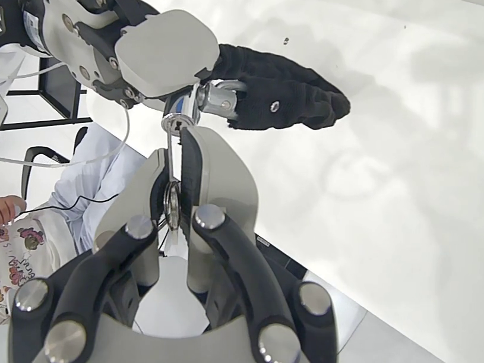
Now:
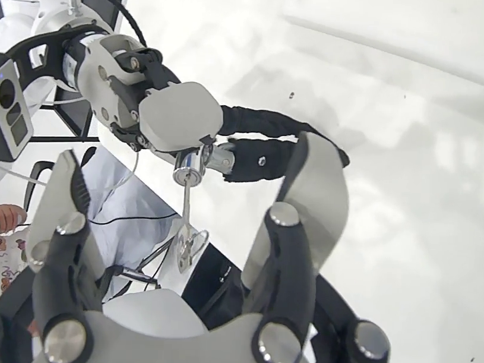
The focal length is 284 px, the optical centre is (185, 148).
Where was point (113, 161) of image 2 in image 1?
[107, 137]
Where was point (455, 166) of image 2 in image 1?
[461, 94]
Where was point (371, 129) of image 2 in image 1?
[372, 67]
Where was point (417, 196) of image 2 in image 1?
[423, 130]
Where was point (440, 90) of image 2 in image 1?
[441, 17]
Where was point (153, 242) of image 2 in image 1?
hidden
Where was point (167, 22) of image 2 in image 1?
out of view
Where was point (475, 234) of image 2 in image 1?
out of view
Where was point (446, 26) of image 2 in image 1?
out of view
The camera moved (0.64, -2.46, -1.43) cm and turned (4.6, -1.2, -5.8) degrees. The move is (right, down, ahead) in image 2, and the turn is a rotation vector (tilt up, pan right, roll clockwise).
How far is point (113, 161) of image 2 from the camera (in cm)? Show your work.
Same point in image 1: (107, 137)
Lens distortion: small
Without the rotation = (107, 137) rotated by (-4.6, 1.2, 5.8) degrees = (114, 152)
Shift in y = 152 - 161 = -9 px, too small to triangulate
Depth by eye ≈ 89.5 cm
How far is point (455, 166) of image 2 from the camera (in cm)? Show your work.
Same point in image 1: (461, 94)
Lens distortion: too large to triangulate
Depth by eye ≈ 28.9 cm
